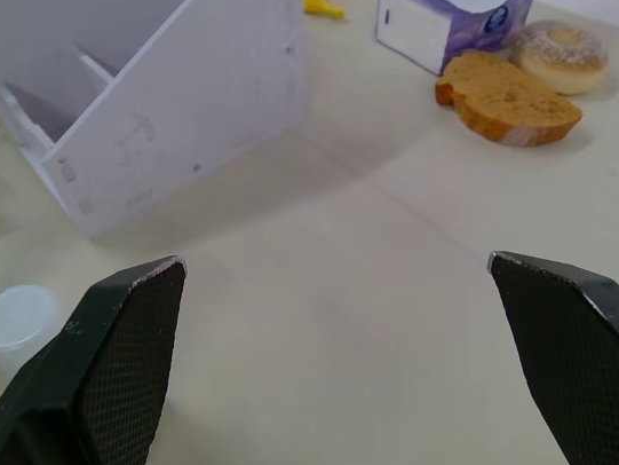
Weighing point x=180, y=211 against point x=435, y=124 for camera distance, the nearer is point x=180, y=211.
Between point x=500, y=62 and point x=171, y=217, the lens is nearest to point x=171, y=217.
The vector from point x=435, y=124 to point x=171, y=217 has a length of two hundred twenty-nine millimetres.
